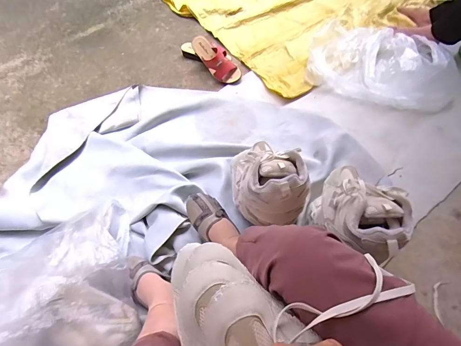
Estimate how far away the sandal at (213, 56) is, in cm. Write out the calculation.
Edges: (198, 35), (234, 83)
Physical size ≈ 22.8 cm
Size in the image = √((234 - 198)² + (83 - 35)²) = 60 px
Focal length ≈ 320 px
Distance = focal length · physical size / size in the image = 320 · 22.8 / 60 = 121.6 cm
